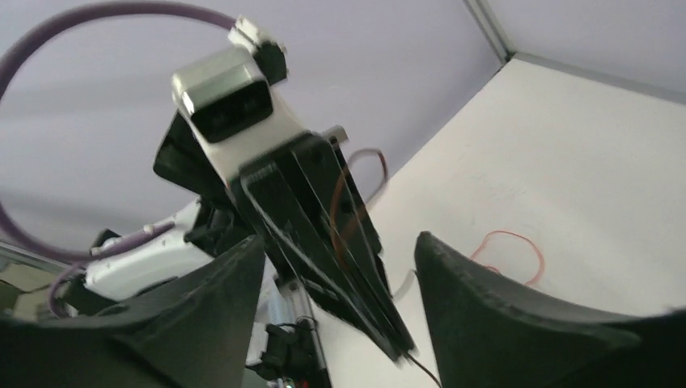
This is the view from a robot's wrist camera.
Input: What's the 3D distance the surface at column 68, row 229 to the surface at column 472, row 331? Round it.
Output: 91 cm.
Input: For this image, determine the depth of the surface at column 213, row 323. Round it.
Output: 9 cm.
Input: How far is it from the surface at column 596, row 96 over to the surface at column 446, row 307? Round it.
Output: 65 cm.
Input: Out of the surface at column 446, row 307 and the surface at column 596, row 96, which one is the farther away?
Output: The surface at column 596, row 96.
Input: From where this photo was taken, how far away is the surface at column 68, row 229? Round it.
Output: 75 cm.
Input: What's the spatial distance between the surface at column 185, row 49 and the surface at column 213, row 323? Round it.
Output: 67 cm.
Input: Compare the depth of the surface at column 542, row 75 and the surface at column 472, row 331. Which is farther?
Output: The surface at column 542, row 75.
